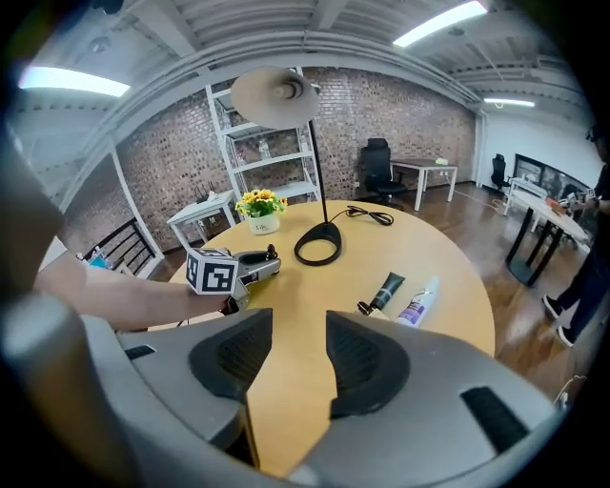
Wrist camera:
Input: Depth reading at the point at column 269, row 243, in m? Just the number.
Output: 0.5
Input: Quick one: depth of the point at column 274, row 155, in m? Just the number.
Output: 2.0
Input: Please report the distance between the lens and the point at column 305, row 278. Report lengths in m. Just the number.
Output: 0.4
